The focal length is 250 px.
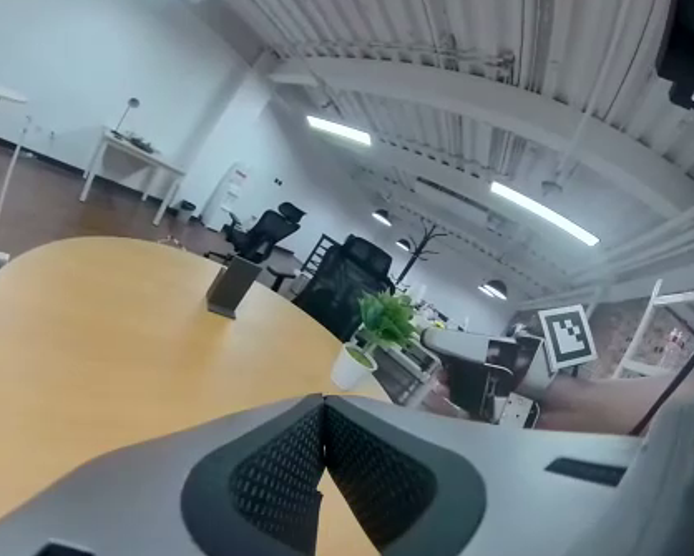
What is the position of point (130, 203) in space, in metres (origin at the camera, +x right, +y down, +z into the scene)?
(-2.817, -0.962, 2.505)

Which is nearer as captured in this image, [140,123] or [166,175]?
[140,123]

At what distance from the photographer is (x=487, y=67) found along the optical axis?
1643mm

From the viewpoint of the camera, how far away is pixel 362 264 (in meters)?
1.59

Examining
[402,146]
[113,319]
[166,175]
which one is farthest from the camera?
[402,146]

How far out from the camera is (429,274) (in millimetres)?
5498

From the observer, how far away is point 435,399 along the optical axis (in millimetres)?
3377

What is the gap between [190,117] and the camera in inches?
110.00

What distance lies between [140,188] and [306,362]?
12.758 feet

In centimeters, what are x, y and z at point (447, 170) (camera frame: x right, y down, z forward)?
(167.1, -175.2, 378.7)

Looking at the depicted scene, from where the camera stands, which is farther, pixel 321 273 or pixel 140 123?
pixel 140 123

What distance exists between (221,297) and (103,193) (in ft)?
10.67

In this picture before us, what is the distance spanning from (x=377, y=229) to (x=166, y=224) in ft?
13.26

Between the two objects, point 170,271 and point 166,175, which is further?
point 166,175

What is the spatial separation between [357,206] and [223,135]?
3.19 meters

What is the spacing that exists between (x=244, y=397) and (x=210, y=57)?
4210 mm

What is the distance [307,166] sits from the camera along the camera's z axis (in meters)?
5.22

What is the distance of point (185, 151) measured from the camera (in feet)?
10.02

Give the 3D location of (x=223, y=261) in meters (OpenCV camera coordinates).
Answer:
(-1.561, -0.203, 2.931)

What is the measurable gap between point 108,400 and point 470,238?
18.448 feet

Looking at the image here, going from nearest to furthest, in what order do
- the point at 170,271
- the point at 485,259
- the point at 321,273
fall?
the point at 170,271 < the point at 321,273 < the point at 485,259

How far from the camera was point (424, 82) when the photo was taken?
2008 millimetres

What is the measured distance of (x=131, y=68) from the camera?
1804 mm
